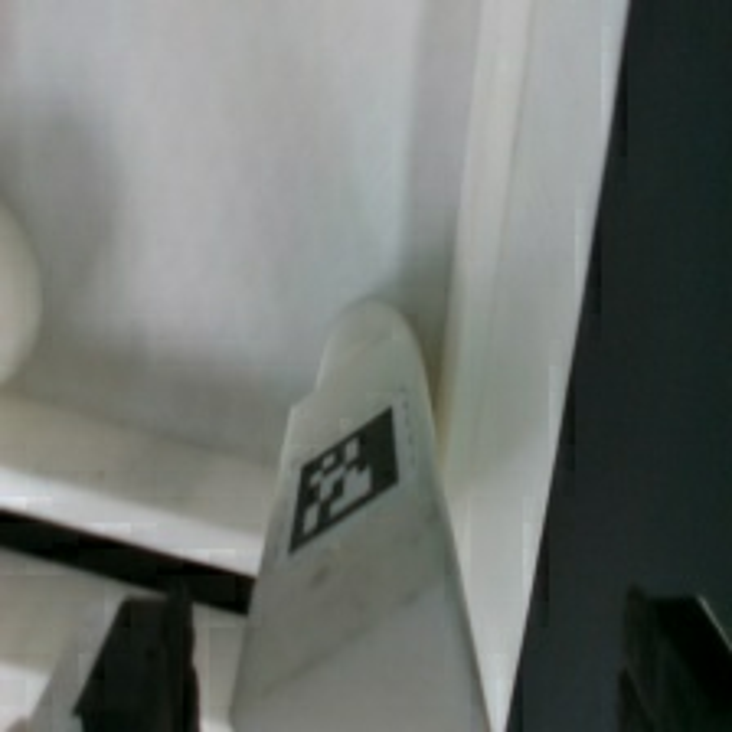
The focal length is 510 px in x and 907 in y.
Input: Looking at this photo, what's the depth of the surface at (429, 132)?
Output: It's roughly 145 mm from the lens.
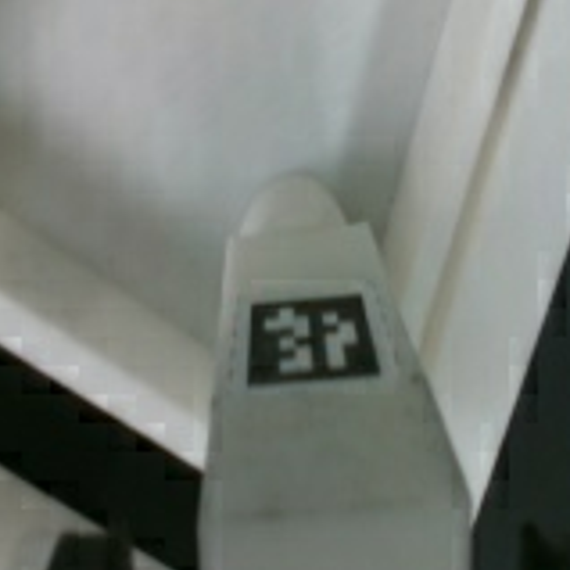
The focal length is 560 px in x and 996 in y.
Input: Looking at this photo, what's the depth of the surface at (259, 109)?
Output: It's roughly 145 mm from the lens.
